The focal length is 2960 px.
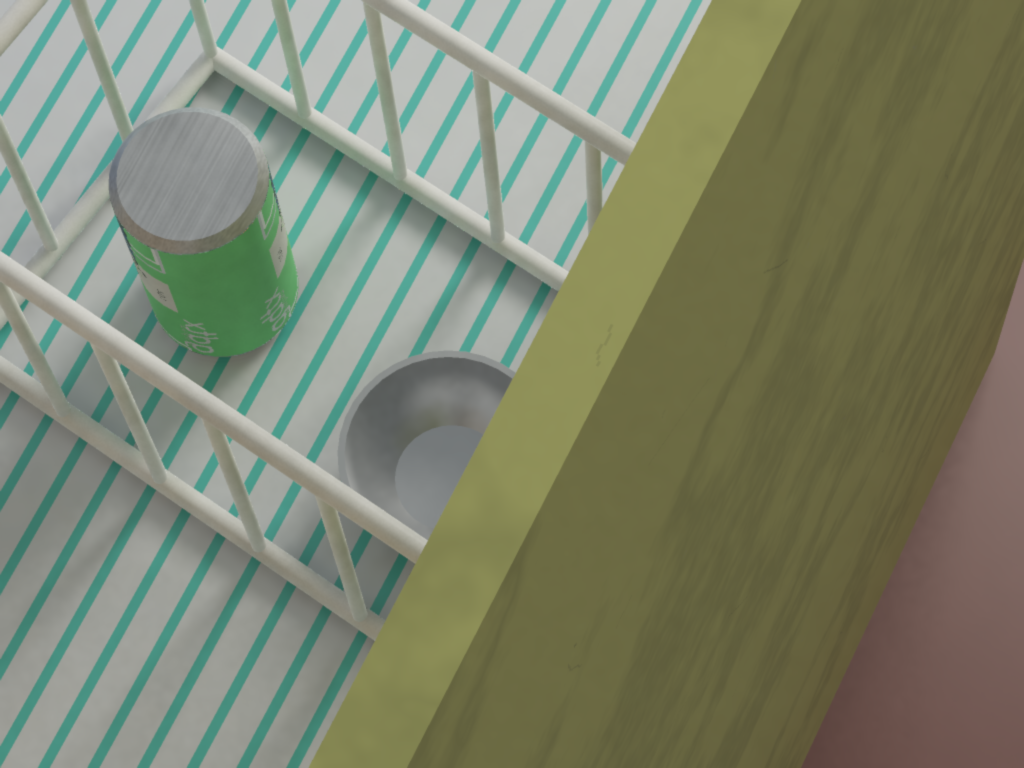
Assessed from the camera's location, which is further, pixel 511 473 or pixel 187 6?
pixel 187 6

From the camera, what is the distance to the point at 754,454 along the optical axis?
1047 millimetres

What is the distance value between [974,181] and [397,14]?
1.281ft

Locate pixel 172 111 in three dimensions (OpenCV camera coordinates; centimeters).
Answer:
(-14.0, -11.2, 122.0)

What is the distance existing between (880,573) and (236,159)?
981 mm

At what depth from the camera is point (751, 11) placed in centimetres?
72.9

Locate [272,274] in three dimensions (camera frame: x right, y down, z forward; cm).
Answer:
(-10.2, -4.7, 125.8)

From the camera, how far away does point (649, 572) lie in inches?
36.01

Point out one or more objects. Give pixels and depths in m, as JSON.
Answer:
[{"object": "can", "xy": [205, 230], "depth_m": 1.198}]

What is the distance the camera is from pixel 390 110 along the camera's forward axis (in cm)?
126.0

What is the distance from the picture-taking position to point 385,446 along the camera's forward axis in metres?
1.28

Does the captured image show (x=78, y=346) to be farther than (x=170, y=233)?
Yes

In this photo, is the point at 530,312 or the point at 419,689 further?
the point at 530,312

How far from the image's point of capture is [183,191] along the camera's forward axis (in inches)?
47.41

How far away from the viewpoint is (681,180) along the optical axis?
71.4 centimetres

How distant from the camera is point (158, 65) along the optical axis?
136.2 cm

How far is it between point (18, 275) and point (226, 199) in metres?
0.11

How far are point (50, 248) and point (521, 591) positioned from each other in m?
0.65
